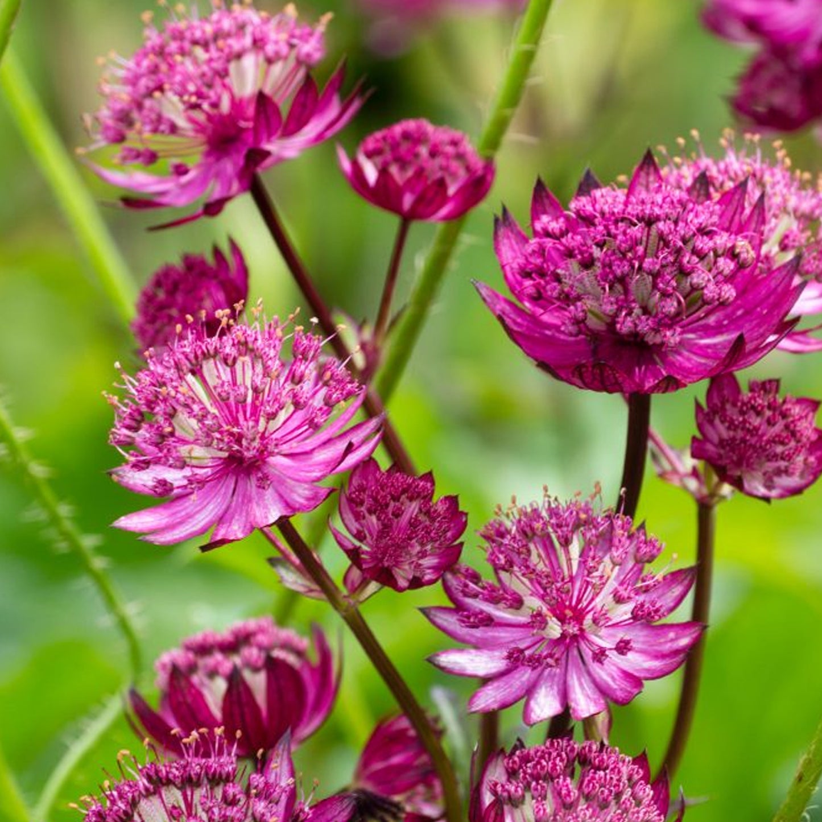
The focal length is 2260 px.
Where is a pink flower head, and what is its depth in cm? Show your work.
Position in the image: (640, 285)
Edge pixels: (478, 285), (801, 290)
Size in the image = sqrt((801 - 478)**2 + (290 - 285)**2) = 323 px
Actual size ~ 3.0 cm
Depth = focal length * actual size / size in the image = 2260 * 3.0 / 323 = 21.0 cm
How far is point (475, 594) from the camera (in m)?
0.20
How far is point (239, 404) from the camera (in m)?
0.21
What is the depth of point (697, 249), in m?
0.21
